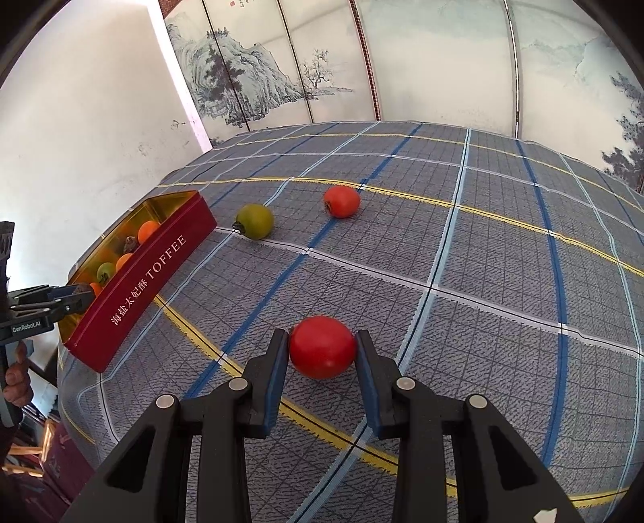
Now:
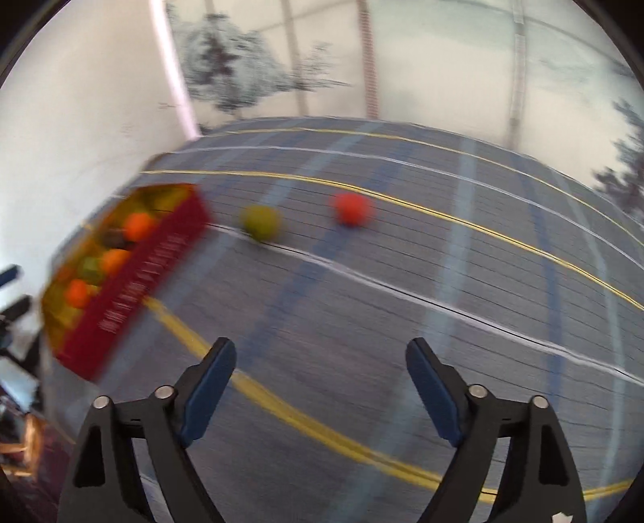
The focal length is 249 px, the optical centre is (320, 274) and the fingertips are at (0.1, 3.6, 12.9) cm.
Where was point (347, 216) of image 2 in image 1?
[339, 209]
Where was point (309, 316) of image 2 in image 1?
[299, 304]
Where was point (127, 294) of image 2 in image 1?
[135, 291]
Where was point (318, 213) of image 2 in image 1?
[313, 209]
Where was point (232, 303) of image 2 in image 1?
[227, 295]
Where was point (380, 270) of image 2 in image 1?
[369, 257]
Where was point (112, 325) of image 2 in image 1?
[121, 319]
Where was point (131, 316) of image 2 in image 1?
[138, 311]
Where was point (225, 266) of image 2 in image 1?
[223, 263]
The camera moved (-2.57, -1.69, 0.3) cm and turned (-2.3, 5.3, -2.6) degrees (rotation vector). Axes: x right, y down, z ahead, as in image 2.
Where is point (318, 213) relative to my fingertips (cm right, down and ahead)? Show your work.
Same point in image 1: (313, 209)
Lens distortion: small
Corrected for the turn = (313, 209) rotated by (2.3, -5.3, 2.6) degrees = (293, 197)
Shift in x = 293 - 318 = -25 px
Pixels from centre = 293 - 320 = -27 px
Depth = (focal length * move right - pixels from centre * move ahead) / shift = (249 * (-2.57) - (-27) * 0.3) / (-25) = (-639.93 - (-8.1)) / (-25) = -631.83 / (-25) = 25.3 cm
Right of the camera ≈ -0.2 cm
Down from the camera ≈ -6.4 cm
From the fingertips = (right, down, depth) - fingertips = (-0.2, -6.4, 25.3) - (0.1, 3.6, 12.9) = (-0.3, -10.0, 12.4) cm
Between the fingers? no
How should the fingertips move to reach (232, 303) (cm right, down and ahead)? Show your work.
Same point in image 1: (227, 295)
Lens distortion: small
Corrected for the turn = (227, 295) rotated by (2.3, -5.3, 2.6) degrees = (199, 281)
Shift in x = 199 - 232 = -33 px
Pixels from centre = 199 - 320 = -121 px
Depth = (focal length * move right - pixels from centre * move ahead) / shift = (249 * (-2.57) - (-121) * 0.3) / (-33) = (-639.93 - (-36.3)) / (-33) = -603.63 / (-33) = 18.3 cm
Right of the camera ≈ -6.9 cm
Down from the camera ≈ 2.2 cm
From the fingertips = (right, down, depth) - fingertips = (-6.9, 2.2, 18.3) - (0.1, 3.6, 12.9) = (-7.0, -1.4, 5.4) cm
Between the fingers? no
